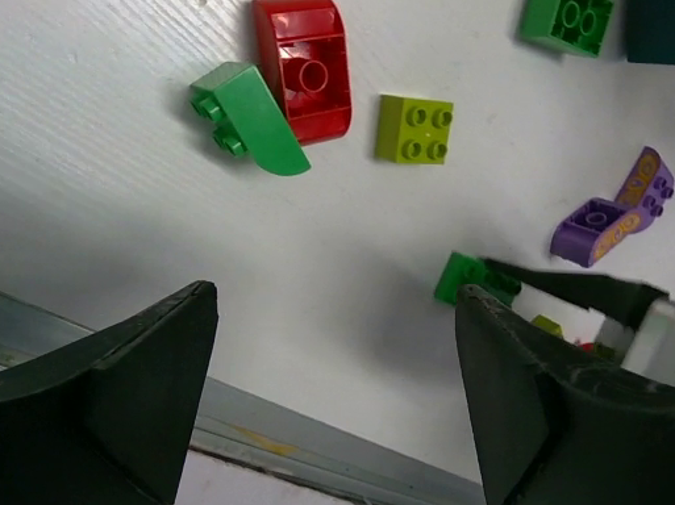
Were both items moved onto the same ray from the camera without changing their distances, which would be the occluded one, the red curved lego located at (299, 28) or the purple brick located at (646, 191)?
the purple brick
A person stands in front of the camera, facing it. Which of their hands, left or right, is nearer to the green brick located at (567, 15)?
left
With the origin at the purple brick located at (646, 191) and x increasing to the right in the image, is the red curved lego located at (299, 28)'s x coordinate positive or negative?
negative
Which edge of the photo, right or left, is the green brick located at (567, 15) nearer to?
right
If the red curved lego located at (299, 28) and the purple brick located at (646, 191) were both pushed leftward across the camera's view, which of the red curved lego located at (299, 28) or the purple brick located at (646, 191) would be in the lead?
the red curved lego
